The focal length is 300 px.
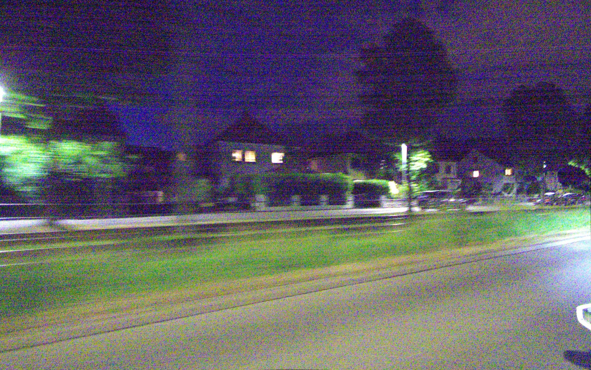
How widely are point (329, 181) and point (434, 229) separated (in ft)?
59.6

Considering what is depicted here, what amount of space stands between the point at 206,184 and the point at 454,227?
1793cm

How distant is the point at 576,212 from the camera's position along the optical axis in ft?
39.2

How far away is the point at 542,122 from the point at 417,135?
17.6 metres

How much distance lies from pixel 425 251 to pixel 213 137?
2705 cm

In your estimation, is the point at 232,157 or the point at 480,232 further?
the point at 232,157

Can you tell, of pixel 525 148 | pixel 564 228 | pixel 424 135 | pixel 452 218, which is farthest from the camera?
pixel 525 148

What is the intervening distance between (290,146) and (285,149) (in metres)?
0.83

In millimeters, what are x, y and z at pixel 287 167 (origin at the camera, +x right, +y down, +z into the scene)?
(-841, -1508, 24749)

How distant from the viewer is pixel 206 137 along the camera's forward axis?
33.3 m

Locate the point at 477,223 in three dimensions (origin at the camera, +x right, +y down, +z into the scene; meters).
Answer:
(5.41, 1.04, 9.09)

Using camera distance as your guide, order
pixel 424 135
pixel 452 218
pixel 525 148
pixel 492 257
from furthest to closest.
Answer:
1. pixel 525 148
2. pixel 424 135
3. pixel 452 218
4. pixel 492 257

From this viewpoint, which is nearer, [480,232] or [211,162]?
[480,232]

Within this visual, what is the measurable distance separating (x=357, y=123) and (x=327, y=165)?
20.0 m

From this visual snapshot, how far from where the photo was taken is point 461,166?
209ft

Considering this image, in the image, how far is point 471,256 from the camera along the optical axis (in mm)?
6509

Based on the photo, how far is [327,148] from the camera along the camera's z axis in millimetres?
44376

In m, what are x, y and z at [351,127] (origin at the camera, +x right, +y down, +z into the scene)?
(8.11, -8.67, 45.55)

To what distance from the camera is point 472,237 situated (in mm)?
8001

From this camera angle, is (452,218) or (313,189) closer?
(452,218)

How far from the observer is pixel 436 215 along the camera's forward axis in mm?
7479

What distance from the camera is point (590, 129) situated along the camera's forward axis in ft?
144

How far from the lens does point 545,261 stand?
20.1 ft
